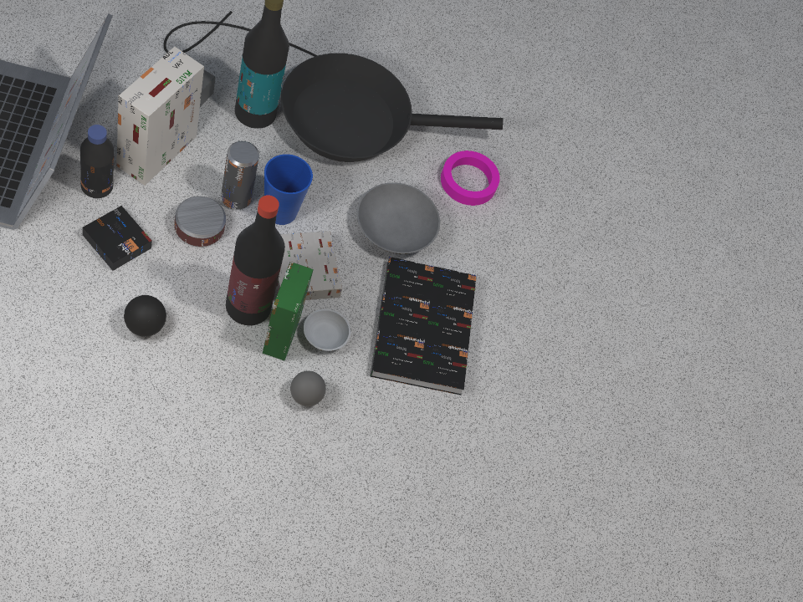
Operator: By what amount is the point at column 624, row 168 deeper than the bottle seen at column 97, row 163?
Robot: ~1.1ft
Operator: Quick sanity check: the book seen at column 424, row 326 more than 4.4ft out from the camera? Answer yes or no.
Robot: yes
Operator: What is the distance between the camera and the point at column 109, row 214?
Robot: ~7.3ft
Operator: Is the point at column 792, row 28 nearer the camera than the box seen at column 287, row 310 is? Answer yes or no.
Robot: no
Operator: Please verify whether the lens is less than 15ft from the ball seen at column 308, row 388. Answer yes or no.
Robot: yes
